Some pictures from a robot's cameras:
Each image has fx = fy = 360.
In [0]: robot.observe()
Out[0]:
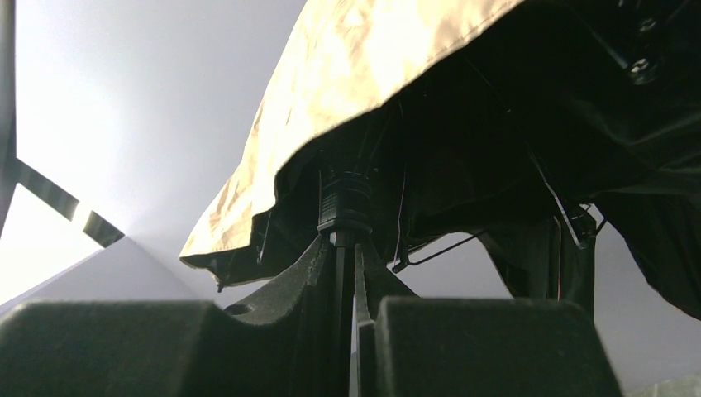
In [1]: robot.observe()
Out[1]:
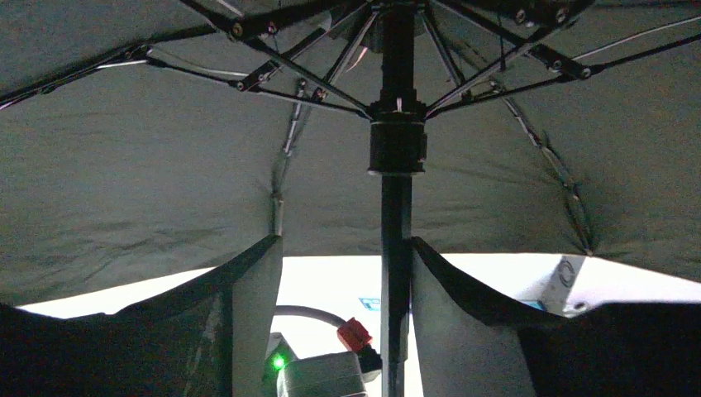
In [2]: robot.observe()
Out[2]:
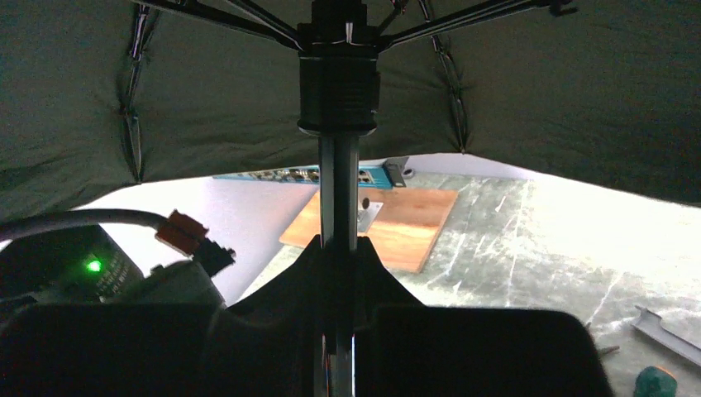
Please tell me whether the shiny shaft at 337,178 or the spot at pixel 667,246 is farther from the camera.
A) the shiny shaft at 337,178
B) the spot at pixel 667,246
B
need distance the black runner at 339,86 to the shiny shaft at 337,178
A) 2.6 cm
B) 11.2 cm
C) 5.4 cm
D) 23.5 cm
A
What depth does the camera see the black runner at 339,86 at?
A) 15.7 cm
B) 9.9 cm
B
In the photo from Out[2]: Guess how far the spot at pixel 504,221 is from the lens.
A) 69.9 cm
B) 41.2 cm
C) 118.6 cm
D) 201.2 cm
A
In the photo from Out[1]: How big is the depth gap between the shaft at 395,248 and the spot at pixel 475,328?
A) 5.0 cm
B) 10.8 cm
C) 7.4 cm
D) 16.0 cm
C
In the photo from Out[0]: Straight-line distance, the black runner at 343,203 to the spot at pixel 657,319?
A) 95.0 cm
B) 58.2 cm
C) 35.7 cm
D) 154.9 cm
B
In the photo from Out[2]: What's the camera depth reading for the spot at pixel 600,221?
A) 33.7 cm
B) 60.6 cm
B
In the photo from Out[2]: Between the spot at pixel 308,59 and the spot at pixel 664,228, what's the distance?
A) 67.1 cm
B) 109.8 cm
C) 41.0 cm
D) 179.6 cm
A
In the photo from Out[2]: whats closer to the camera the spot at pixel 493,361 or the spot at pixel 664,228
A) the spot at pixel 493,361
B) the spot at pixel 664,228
A
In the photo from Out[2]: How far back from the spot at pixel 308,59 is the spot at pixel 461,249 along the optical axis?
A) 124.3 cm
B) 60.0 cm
B
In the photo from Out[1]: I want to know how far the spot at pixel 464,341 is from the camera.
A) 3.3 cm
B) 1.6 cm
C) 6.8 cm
C
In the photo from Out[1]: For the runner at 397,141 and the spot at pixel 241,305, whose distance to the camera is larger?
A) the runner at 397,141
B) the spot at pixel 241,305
A
